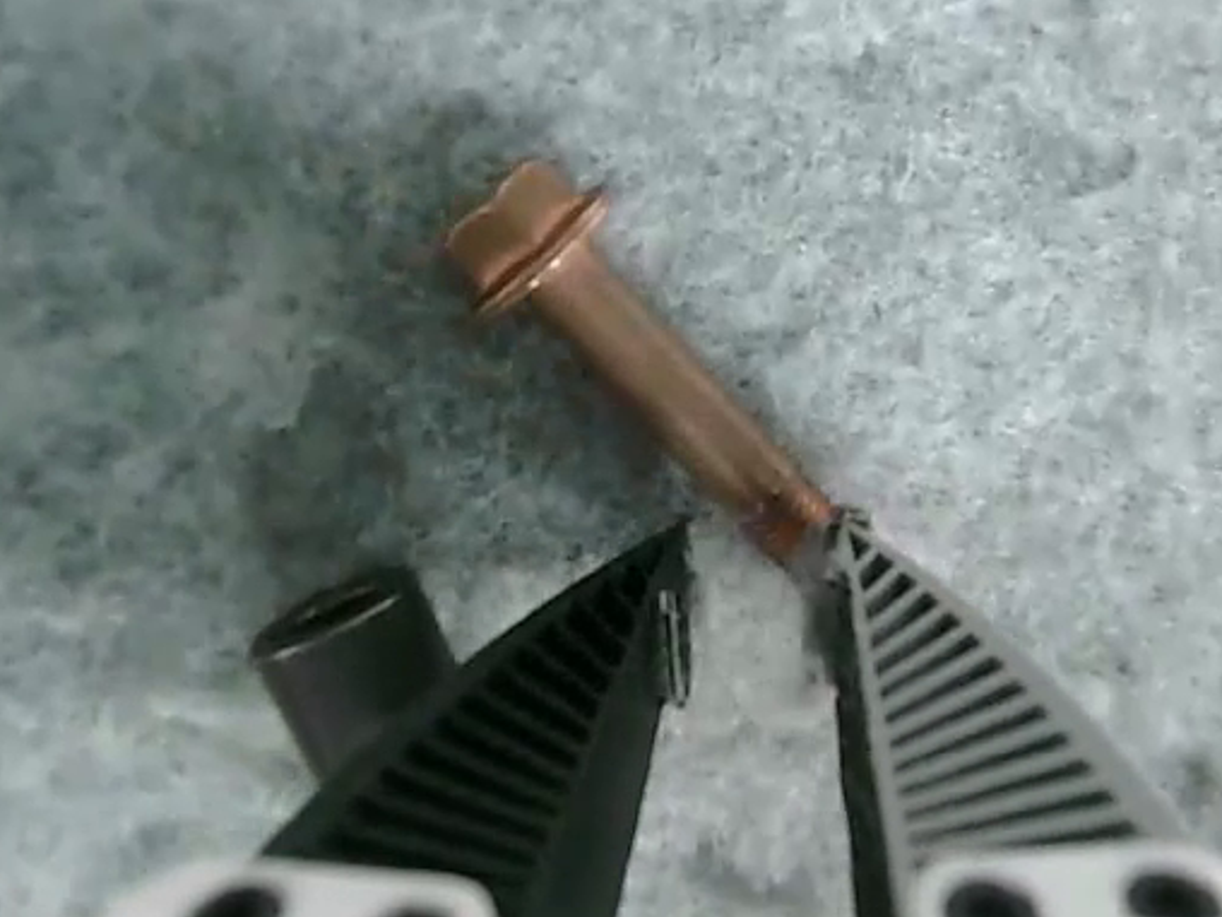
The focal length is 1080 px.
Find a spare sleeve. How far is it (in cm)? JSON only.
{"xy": [352, 660], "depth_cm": 11.9}
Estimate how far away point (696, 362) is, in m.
0.133
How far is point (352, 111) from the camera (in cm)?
12.7
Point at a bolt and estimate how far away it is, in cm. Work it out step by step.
Location: (641, 371)
Opposite edges: (495, 191), (762, 549)
Apparent size = √((762 - 495)² + (549 - 191)²) = 447 px
Physical size ≈ 5.5 cm
Depth = focal length · physical size / apparent size = 1080 · 5.5 / 447 = 13.3 cm
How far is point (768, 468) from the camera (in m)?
0.135
